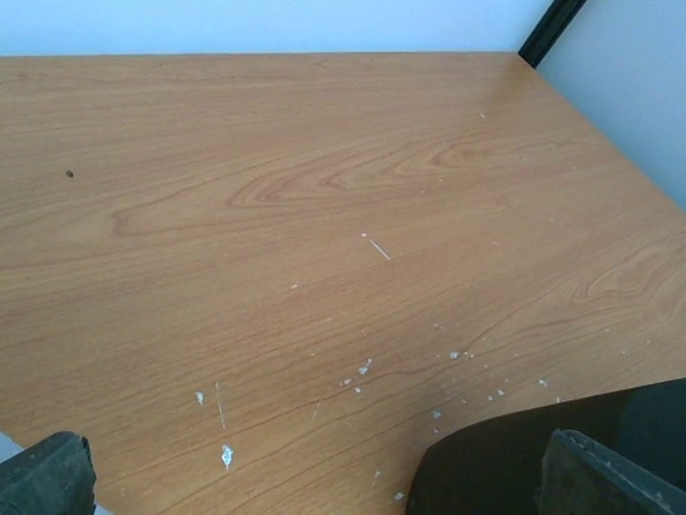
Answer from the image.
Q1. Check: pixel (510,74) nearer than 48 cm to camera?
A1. no

